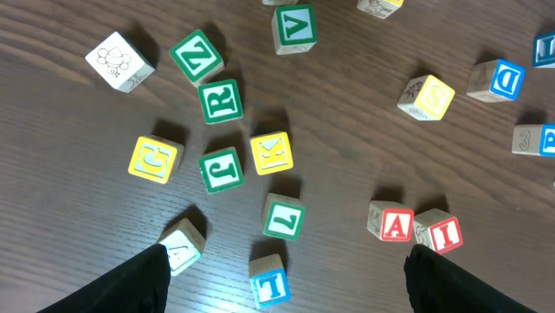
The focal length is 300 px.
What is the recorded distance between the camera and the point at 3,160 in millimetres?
243

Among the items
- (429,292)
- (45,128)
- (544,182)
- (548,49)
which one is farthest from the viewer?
(544,182)

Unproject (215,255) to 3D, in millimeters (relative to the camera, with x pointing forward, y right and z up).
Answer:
(272, -57, -90)

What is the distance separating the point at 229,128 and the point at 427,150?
0.192m

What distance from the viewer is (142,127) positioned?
254 millimetres

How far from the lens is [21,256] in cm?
25.2

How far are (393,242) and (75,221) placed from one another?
11.43 inches

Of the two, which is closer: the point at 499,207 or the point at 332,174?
the point at 332,174

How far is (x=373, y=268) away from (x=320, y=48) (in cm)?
21.8

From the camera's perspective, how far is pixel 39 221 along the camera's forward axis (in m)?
0.251

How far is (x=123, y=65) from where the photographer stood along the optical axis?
0.720 ft

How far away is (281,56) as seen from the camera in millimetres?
261

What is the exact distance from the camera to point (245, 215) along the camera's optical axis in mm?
272

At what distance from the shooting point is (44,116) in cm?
24.4

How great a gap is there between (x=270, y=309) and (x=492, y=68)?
303 mm

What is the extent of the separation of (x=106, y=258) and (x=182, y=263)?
0.247 feet

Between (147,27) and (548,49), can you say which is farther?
(548,49)

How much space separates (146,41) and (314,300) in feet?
0.915

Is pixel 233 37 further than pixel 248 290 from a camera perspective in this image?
No

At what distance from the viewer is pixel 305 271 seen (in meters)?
0.285

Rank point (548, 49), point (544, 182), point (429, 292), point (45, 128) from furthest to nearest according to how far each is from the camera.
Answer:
point (544, 182) → point (548, 49) → point (45, 128) → point (429, 292)

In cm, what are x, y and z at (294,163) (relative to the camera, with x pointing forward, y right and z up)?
(27.2, 1.6, -0.7)

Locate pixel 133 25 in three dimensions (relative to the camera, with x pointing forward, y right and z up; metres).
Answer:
(0.245, -0.117, 0.107)
